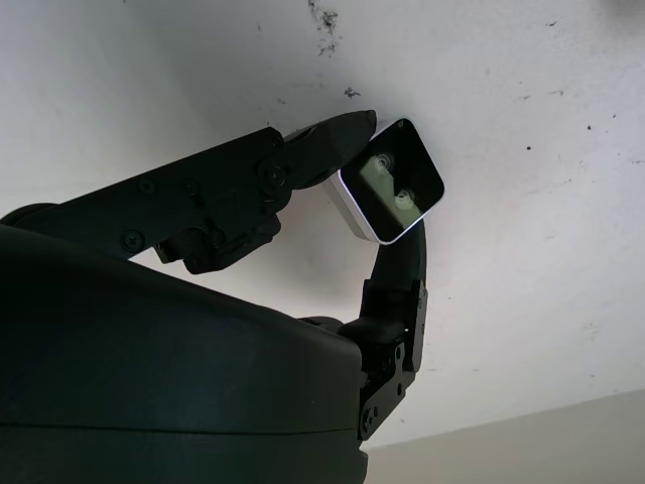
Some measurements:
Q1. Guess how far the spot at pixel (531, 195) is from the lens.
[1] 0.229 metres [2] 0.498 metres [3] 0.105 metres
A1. 1

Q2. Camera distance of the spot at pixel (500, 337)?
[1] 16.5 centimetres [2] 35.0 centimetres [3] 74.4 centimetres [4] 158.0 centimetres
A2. 2

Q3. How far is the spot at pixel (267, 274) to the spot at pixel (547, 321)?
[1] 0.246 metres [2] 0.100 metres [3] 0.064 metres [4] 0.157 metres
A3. 1

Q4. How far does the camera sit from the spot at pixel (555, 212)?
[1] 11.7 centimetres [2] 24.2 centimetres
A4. 2

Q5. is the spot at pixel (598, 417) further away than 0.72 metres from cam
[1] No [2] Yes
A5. 1

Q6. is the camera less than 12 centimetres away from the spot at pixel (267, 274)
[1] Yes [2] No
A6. 2

